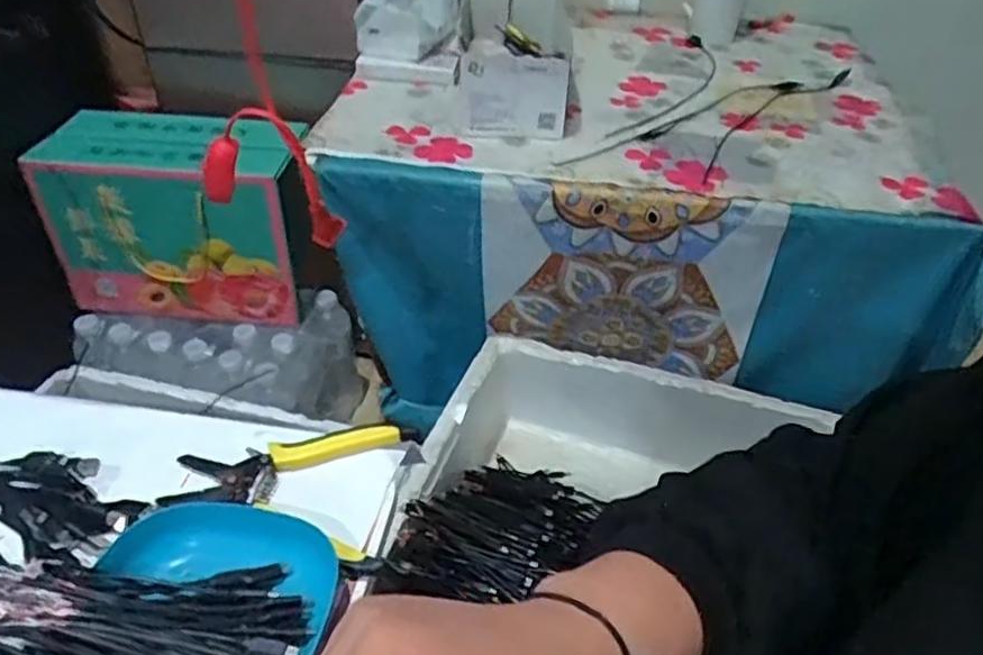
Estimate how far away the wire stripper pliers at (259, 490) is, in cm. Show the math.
Edges: (157, 498), (367, 562)
Real size across the line of sight ≈ 14.6 cm
Size in pixels = sqrt((367 - 157)^2 + (562 - 498)^2) = 220 px
Focal length ≈ 750 px
Distance = focal length * real size / size in pixels = 750 * 14.6 / 220 = 49.8 cm
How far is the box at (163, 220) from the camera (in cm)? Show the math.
Edges: (40, 218), (310, 218)
Real size across the line of sight ≈ 37.8 cm
Size in pixels = 310 - 40 = 270 px
Distance = focal length * real size / size in pixels = 750 * 37.8 / 270 = 105.0 cm
